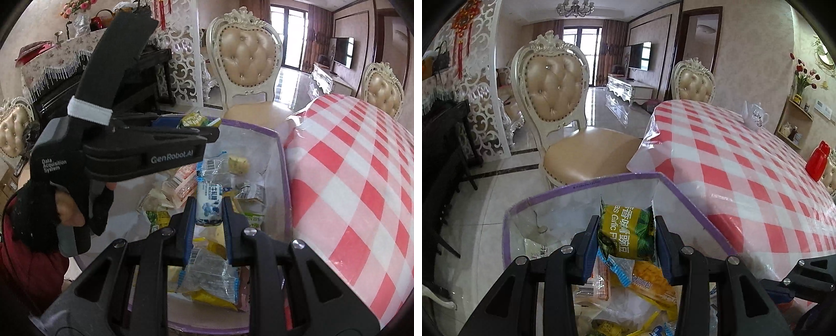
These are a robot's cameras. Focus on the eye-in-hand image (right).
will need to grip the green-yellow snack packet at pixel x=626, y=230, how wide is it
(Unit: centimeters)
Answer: ~3.7 centimetres
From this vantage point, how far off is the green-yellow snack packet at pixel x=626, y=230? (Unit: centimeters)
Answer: ~9.8 centimetres
